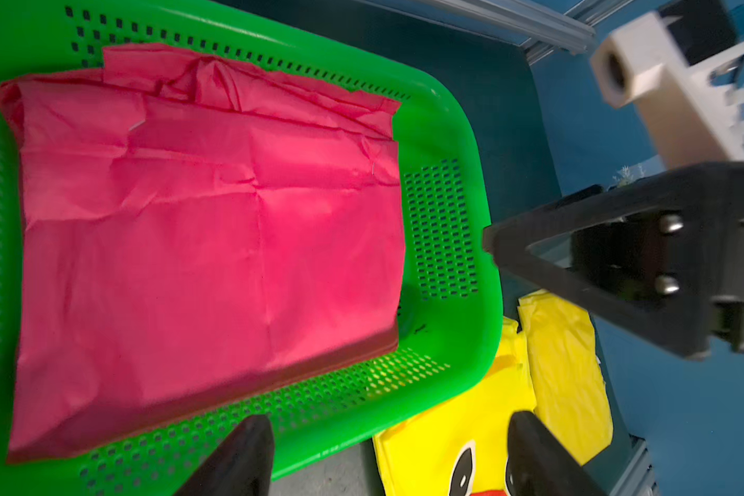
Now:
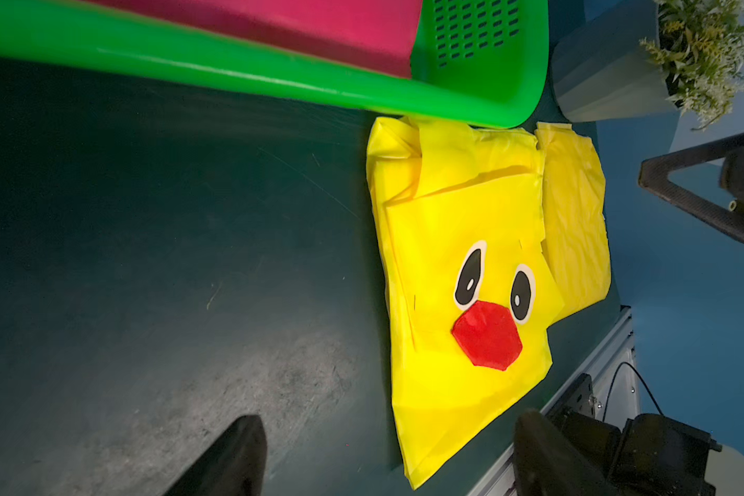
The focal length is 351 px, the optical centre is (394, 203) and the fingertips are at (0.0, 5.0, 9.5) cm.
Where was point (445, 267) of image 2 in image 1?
[437, 473]
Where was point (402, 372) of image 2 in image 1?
out of view
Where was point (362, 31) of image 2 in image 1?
[357, 326]
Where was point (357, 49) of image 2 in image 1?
[354, 344]
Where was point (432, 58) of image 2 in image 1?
[416, 294]
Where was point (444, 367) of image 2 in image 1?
out of view
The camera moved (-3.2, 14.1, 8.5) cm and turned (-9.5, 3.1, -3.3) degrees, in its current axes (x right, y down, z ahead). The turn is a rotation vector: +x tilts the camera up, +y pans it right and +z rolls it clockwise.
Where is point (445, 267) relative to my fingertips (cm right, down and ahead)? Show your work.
In image 1: (437, 473)
Lens distortion: small, but non-square pixels can throw off triangulation
Estimated depth ≈ 30.4 cm
Right of the camera ≈ 4.4 cm
Down from the camera ≈ 5.2 cm
Offset = (right, down, depth) − fingertips = (4.4, 5.2, 30.4) − (0.0, 5.0, 9.5) = (4.4, 0.2, 20.9) cm
Would the fingertips close on that exact spot? no
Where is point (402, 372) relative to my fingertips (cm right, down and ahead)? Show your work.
In image 1: out of view, so can't triangulate
Estimated depth ≈ 28.0 cm
Right of the camera ≈ 0.6 cm
Down from the camera ≈ 12.6 cm
Offset = (right, down, depth) − fingertips = (0.6, 12.6, 28.0) − (0.0, 5.0, 9.5) = (0.6, 7.6, 18.5) cm
Would the fingertips close on that exact spot? no
